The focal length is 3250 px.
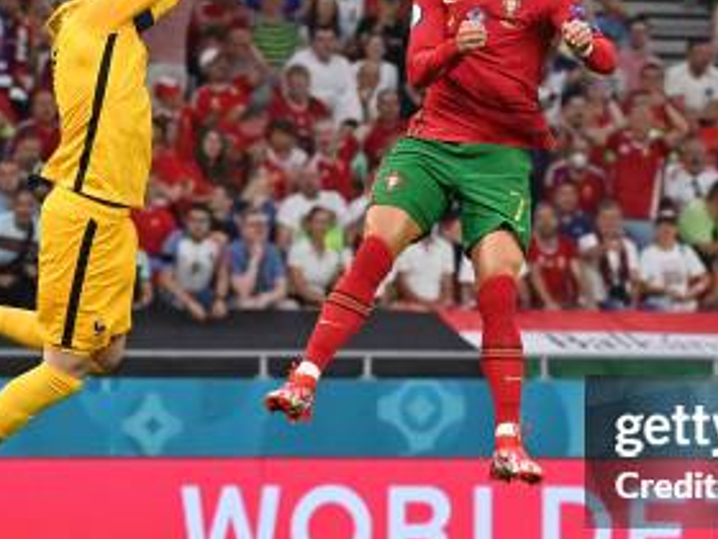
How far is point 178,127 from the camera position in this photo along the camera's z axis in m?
29.4

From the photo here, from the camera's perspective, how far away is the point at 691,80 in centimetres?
3252

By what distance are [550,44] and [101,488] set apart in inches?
432

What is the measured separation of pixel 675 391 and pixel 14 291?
5.41m

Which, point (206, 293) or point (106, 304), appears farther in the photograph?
point (206, 293)

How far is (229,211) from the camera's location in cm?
2874

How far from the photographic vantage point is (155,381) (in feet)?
83.9

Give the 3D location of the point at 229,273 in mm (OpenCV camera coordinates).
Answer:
(-1109, 33, 27866)

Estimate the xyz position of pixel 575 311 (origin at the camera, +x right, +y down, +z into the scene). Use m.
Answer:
(1.89, 0.37, 28.30)

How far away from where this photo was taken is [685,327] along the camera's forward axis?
93.2 ft

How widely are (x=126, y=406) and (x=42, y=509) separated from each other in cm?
106

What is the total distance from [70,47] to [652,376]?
42.1ft

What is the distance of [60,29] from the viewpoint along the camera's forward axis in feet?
49.9

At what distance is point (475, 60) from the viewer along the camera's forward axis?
48.9 feet

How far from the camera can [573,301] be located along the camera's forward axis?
2890 centimetres

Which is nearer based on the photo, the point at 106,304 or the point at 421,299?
the point at 106,304

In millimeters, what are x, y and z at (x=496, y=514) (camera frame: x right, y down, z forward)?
(1100, 1964, 26022)

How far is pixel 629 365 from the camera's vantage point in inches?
1073

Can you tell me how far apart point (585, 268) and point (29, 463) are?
611 cm

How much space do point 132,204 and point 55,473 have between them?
413 inches
